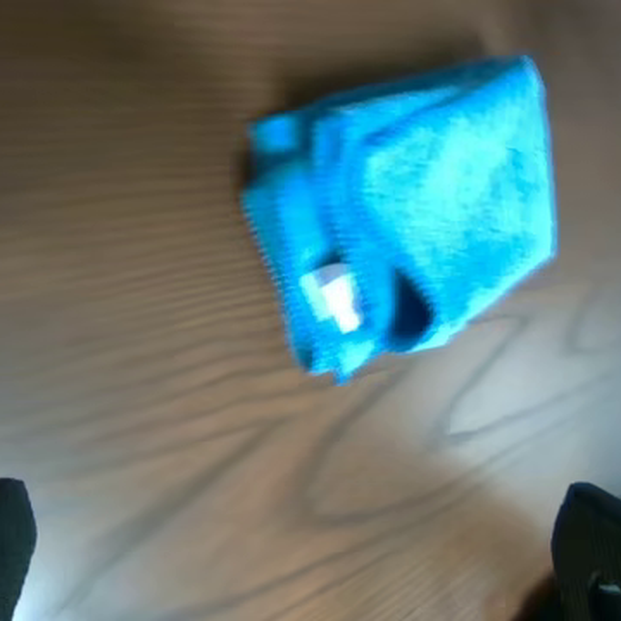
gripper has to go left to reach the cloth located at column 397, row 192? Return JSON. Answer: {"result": false}
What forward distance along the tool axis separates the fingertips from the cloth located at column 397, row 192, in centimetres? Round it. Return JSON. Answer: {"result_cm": 13}
